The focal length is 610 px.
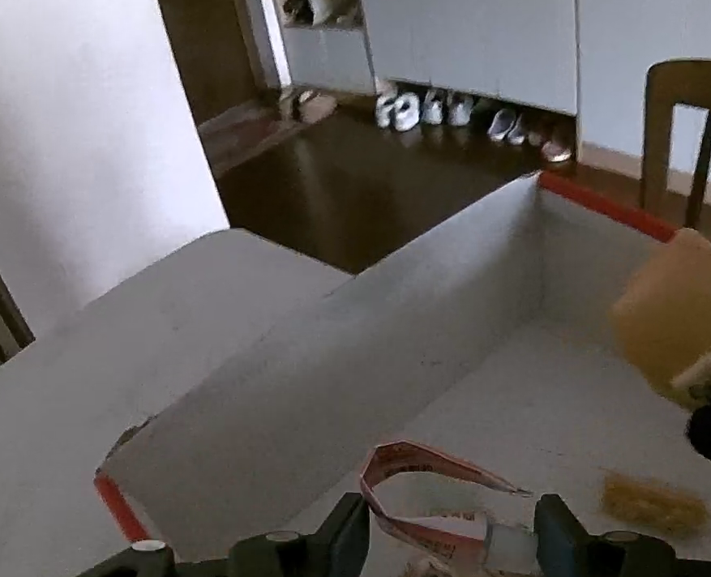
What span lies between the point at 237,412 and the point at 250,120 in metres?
2.81

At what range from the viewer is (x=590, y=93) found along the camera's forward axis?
1818mm

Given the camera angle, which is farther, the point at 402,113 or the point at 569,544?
the point at 402,113

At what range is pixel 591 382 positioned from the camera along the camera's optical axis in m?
0.34

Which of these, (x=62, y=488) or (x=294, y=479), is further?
(x=62, y=488)

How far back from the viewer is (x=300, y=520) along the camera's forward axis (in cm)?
30.6

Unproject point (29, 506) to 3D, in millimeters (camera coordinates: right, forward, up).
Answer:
(-231, 358, -139)

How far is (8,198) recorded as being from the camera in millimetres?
1030

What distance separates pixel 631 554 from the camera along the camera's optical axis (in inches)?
3.38

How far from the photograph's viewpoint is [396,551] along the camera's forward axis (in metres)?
0.28

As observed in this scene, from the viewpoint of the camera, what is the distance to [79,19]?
1.00 meters

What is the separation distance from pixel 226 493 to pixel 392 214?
5.790ft

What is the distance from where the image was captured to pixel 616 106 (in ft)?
5.80

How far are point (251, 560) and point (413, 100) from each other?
251.1 cm

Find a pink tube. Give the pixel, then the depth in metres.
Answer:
[432, 527], 0.135 metres

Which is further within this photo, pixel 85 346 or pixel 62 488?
pixel 85 346

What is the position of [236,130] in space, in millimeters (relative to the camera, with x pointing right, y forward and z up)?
(-579, 2809, 754)

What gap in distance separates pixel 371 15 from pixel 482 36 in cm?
55.6
